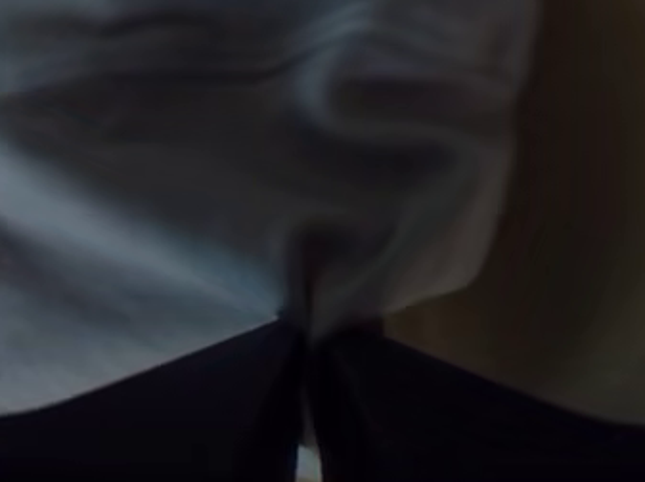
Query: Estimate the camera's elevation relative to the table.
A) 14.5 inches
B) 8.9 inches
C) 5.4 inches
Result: C
